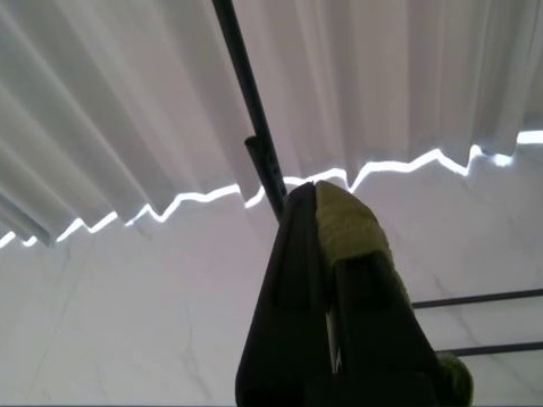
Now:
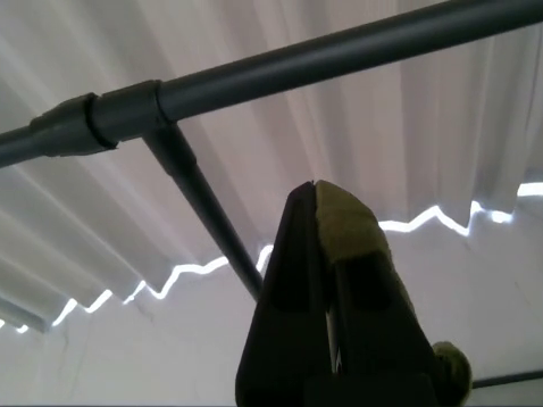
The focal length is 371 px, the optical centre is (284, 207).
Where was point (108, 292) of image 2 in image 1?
[113, 214]
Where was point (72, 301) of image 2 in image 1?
[78, 221]
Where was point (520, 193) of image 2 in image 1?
[521, 140]
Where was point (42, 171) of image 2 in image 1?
[62, 65]
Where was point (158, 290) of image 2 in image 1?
[159, 214]
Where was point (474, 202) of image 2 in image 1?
[474, 146]
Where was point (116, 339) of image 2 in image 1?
[116, 255]
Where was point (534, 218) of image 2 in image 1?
[533, 163]
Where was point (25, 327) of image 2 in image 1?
[33, 240]
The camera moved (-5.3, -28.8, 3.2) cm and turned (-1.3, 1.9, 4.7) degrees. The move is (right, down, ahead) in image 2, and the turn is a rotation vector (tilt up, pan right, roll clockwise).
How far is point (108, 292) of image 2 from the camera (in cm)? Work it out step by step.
Same point in image 1: (113, 214)
Lens distortion: small
Corrected for the turn = (113, 214) rotated by (1.3, -1.9, -4.7) degrees = (99, 220)
Shift in y = 220 − 292 = -72 px
Pixels from centre = 220 − 207 = 13 px
Depth = (focal length × move down − pixels from centre × move ahead) / shift = (371 × (-28.8) − 13 × 3.2) / (-72) = (-10684.8 − 41.6) / (-72) = -10726.4 / (-72) = 149.0 cm
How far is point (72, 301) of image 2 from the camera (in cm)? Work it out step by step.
Same point in image 1: (78, 221)
Lens distortion: small
Corrected for the turn = (78, 221) rotated by (1.3, -1.9, -4.7) degrees = (63, 230)
Shift in y = 230 − 301 = -71 px
Pixels from centre = 230 − 207 = 23 px
Depth = (focal length × move down − pixels from centre × move ahead) / shift = (371 × (-28.8) − 23 × 3.2) / (-71) = (-10684.8 − 73.6) / (-71) = -10758.4 / (-71) = 151.5 cm
